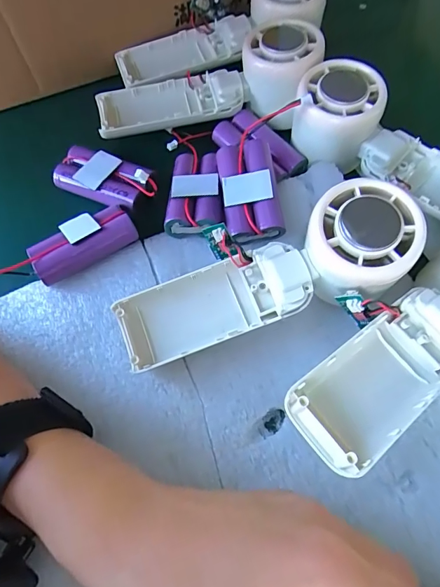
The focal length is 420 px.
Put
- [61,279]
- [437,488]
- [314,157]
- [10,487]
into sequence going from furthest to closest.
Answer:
[314,157], [61,279], [437,488], [10,487]

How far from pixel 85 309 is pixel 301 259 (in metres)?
0.13

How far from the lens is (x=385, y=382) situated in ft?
0.65

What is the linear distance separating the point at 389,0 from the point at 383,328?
2.445 feet

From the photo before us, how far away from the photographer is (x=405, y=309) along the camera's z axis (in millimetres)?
213

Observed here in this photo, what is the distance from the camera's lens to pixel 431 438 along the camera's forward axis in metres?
0.21

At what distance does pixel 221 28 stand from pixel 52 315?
0.27 metres

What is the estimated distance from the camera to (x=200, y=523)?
0.15 m

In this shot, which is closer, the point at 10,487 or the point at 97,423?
the point at 10,487

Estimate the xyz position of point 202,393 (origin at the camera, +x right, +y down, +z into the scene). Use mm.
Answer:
(-9, 55, 230)

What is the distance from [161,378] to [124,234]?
96 mm

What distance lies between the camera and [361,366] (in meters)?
0.20

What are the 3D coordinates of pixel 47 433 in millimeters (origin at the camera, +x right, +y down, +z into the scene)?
(-72, 59, 175)

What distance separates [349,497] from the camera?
207mm

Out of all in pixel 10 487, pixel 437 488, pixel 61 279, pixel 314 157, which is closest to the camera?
pixel 10 487

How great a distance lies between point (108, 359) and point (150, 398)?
0.04 meters

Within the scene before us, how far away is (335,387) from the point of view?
0.620 ft

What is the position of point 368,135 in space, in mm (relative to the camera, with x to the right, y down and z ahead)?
(97, -103, 273)

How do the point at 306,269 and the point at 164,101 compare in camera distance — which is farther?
the point at 164,101

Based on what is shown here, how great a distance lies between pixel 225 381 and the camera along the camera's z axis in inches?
9.14

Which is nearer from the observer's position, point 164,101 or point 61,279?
point 61,279

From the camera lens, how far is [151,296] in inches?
9.23

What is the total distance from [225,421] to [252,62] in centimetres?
24.0
